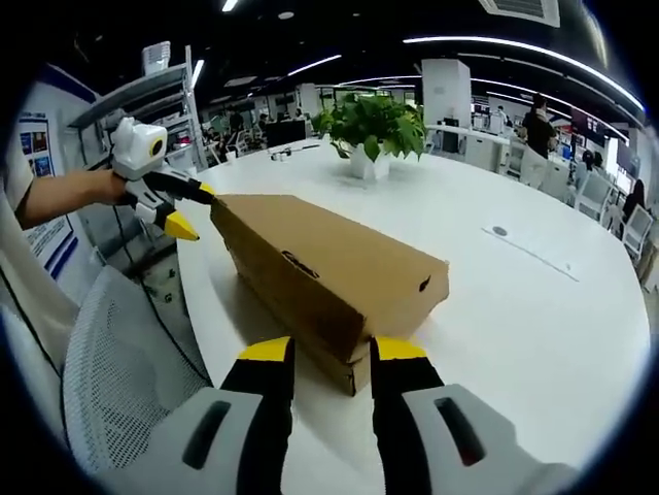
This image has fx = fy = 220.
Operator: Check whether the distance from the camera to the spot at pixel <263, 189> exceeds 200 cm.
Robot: No.
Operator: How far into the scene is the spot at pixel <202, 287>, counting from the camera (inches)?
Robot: 13.6 in.
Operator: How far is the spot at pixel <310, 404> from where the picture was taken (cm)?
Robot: 18.4 cm.
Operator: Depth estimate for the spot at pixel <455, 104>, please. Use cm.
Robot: 375.0 cm.
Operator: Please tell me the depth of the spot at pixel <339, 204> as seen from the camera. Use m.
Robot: 0.561 m.
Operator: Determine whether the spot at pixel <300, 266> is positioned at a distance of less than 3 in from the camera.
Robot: No.
